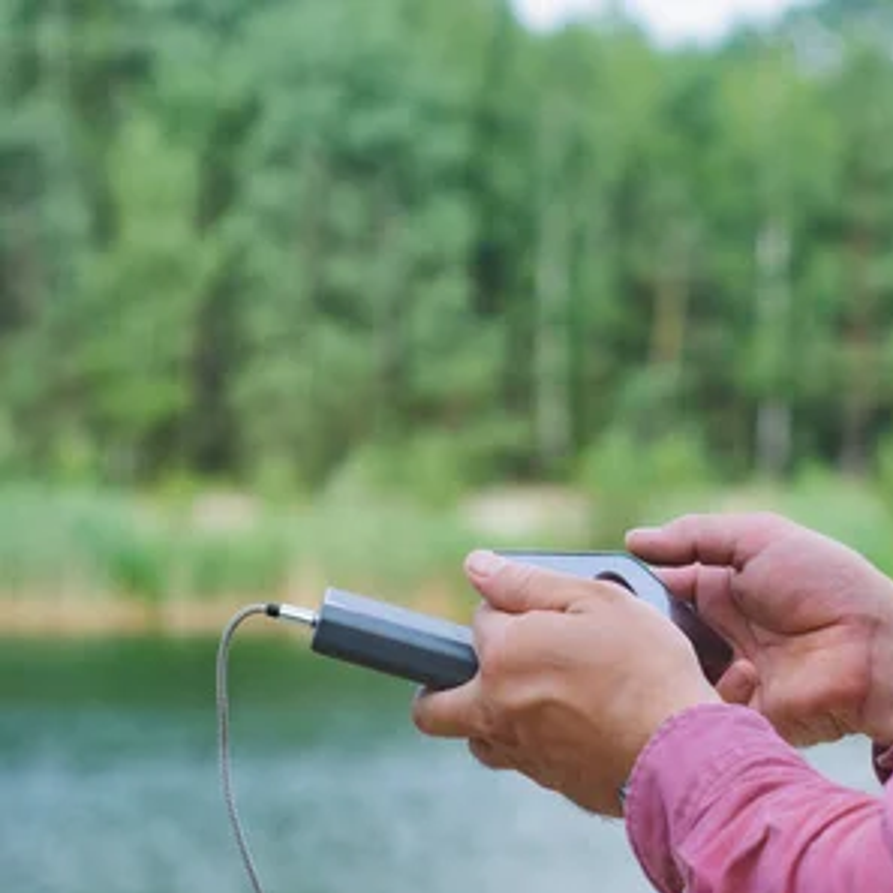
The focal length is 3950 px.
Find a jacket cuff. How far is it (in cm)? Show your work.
Location: (687, 786)
Edge pixels: (641, 867), (726, 708)
Span in the image = √((726 - 641)² + (867 - 708)²) = 180 px
Physical span ≈ 8.4 cm
Distance from the camera = focal length · physical span / span in the image = 3950 · 8.4 / 180 = 184.3 cm
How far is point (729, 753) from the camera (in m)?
1.82
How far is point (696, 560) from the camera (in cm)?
232.6
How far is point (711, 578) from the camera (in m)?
2.34
